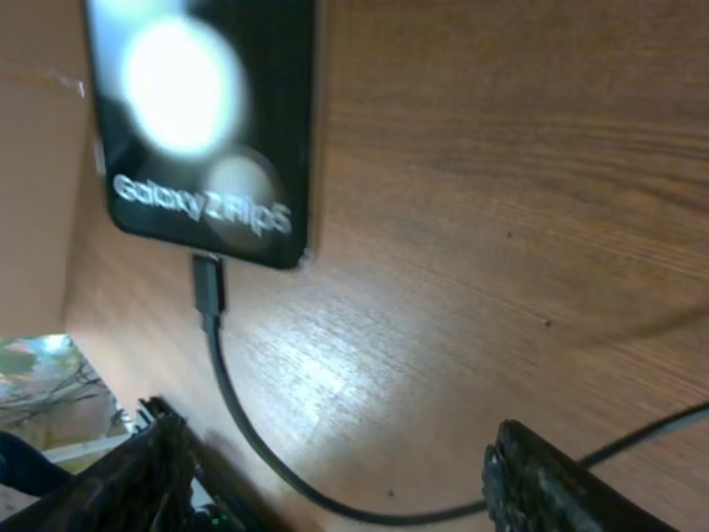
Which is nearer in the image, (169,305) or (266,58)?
(266,58)

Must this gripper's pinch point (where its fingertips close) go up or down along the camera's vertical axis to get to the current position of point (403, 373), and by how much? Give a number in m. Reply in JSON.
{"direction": "down", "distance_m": 0.035}

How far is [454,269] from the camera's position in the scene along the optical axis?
11.42 inches

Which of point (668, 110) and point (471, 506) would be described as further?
point (471, 506)

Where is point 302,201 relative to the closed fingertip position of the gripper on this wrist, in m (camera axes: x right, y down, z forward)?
(-0.011, -0.050, 0.022)

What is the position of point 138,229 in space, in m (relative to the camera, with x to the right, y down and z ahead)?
(-0.063, -0.010, 0.137)

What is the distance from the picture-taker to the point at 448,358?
0.291 meters

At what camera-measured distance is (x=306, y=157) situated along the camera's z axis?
0.114 metres

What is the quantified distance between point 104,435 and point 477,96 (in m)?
2.733

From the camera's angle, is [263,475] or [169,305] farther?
[169,305]

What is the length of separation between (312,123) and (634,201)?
0.182m

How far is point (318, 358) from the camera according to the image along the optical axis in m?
0.368

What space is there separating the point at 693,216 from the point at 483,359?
124 mm

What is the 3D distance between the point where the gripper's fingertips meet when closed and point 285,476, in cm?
33.0

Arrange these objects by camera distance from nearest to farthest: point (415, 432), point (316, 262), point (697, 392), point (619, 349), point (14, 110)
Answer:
point (697, 392)
point (619, 349)
point (415, 432)
point (316, 262)
point (14, 110)

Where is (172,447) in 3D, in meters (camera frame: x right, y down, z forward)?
(-0.033, 0.033, 0.085)

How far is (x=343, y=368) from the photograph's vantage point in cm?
34.9

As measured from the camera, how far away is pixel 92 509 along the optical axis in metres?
0.060

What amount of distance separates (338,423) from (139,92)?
28.3 cm

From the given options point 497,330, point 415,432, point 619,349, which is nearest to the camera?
point 619,349

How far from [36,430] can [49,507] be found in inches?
106.52

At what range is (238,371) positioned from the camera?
17.25 inches

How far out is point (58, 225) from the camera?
0.746m

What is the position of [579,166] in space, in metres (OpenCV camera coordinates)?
(0.114, -0.050, 0.243)

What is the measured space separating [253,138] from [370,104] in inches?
9.49

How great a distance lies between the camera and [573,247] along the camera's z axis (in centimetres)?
24.4

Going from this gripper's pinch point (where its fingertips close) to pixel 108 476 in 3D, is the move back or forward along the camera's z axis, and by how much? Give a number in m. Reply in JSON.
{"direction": "back", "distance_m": 0.029}
